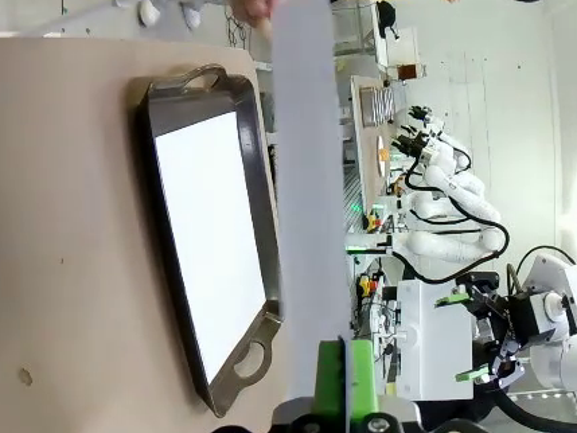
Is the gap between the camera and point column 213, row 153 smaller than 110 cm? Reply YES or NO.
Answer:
YES
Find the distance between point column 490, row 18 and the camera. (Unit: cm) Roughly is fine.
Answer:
369 cm
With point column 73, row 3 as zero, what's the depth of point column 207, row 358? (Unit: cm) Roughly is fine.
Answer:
-95 cm
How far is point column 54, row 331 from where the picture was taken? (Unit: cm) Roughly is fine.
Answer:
33 cm
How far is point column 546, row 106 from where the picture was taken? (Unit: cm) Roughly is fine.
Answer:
372 cm
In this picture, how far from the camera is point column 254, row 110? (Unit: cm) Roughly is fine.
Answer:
68 cm
